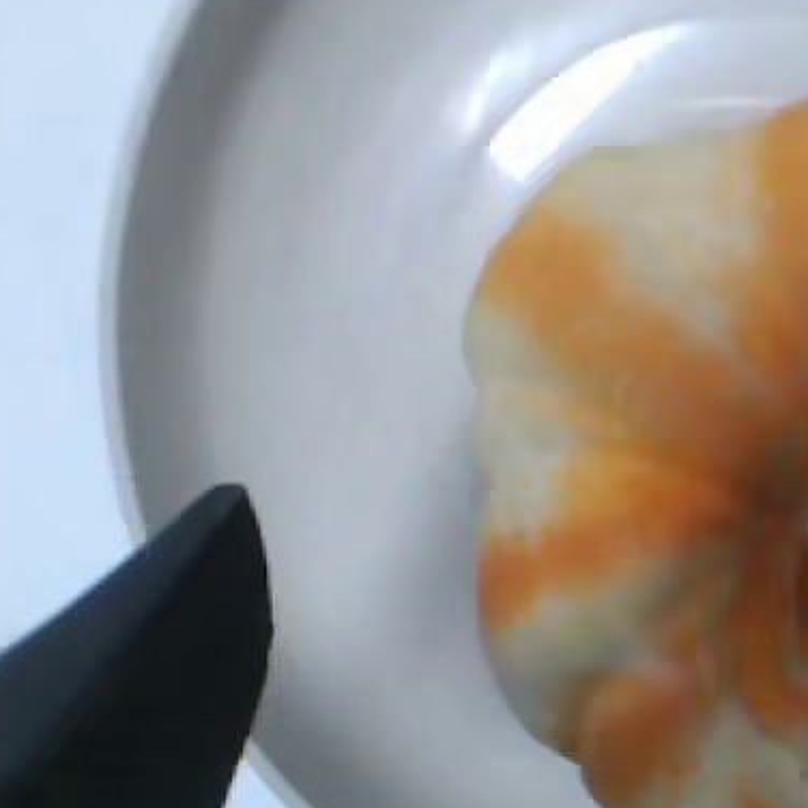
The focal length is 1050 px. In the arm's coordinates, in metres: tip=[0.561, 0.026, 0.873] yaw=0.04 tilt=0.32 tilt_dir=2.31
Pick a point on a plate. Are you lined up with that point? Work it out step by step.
Plate: pixel (409, 41)
Going straight down, the gripper lands at: (639, 398)
Offset right in the picture ≈ -0.044 m
Offset up in the picture ≈ 0.068 m
Picture right, in the arm's axes = (cos(yaw), sin(yaw)) = (cos(0.04), sin(0.04)) = (0.999, 0.040)
Picture up, in the arm's axes = (-sin(yaw), cos(yaw)) = (-0.040, 0.999)
Move = offset right · picture right + offset up · picture up = -0.044 · (0.999, 0.040) + 0.068 · (-0.040, 0.999) = (-0.047, 0.066) m
New position = tip + move = (0.561, 0.026) + (-0.047, 0.066) = (0.514, 0.092) m
Distance to move = √((-0.047)² + 0.066²) = 0.081 m
Lined up (within 0.02 m)? 0.081 ≥ 0.02, so no
